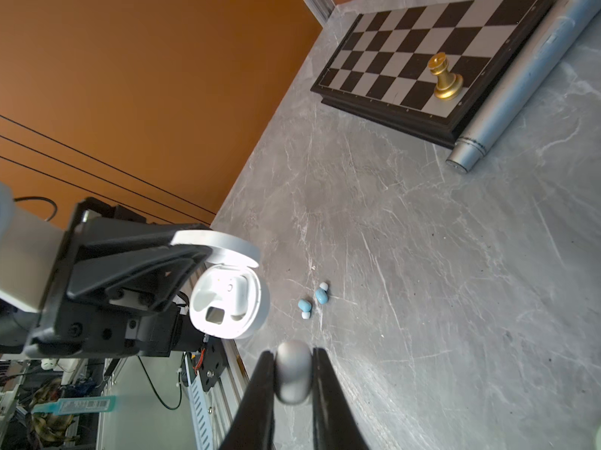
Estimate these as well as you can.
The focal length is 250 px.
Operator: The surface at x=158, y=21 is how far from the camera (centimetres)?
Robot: It's 52.4 centimetres away.
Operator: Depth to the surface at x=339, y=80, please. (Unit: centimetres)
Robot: 44.9 centimetres.
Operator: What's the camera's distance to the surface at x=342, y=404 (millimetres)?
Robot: Roughly 69 millimetres.
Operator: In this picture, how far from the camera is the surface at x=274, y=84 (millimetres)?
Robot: I'd estimate 697 millimetres.
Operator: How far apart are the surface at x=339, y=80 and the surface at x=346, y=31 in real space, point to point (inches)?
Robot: Just about 8.0 inches.
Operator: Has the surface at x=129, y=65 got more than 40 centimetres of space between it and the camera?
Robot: Yes.
